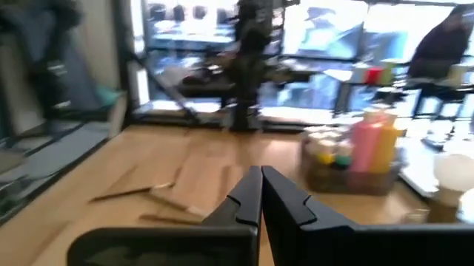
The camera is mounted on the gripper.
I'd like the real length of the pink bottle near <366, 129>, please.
Around 0.130 meters long.
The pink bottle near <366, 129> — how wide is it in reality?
0.051 meters, roughly.
